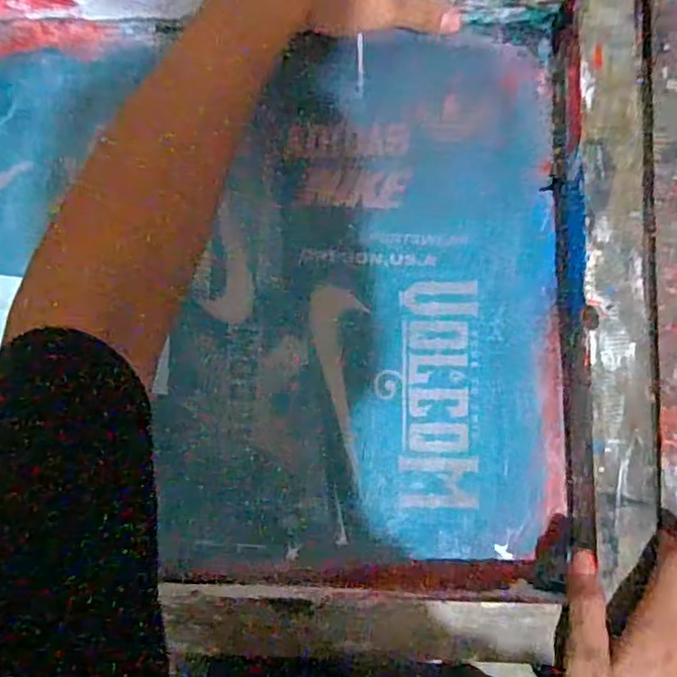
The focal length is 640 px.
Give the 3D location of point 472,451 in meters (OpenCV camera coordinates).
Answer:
(0.092, 0.080, 0.429)

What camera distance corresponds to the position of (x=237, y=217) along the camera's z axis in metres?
0.455

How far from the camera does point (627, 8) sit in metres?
0.439

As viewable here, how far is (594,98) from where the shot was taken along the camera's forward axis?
0.429 metres

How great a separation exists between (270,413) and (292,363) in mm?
39

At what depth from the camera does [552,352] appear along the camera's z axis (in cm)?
43.7

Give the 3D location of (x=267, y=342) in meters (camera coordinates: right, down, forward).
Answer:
(-0.049, 0.006, 0.452)

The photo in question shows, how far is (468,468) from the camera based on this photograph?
42.6 centimetres

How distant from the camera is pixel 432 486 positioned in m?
0.423

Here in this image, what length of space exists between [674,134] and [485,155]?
0.131m

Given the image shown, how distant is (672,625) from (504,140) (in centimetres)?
33.5

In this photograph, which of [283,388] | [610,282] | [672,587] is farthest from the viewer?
[283,388]

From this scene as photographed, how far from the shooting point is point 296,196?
465 mm

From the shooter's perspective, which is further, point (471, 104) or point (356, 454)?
point (471, 104)

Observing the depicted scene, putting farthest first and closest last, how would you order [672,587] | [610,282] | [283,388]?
[283,388] > [610,282] > [672,587]

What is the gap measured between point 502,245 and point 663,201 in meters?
0.117

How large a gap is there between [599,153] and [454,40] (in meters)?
0.142

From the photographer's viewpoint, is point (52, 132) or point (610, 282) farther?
point (52, 132)

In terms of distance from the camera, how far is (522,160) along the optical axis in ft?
1.535

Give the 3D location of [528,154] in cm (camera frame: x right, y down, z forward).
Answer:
(13.5, -12.5, 46.8)

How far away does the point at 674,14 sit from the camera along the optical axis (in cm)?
48.0

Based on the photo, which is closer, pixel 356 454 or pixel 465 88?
pixel 356 454

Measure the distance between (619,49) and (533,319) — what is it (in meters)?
0.178
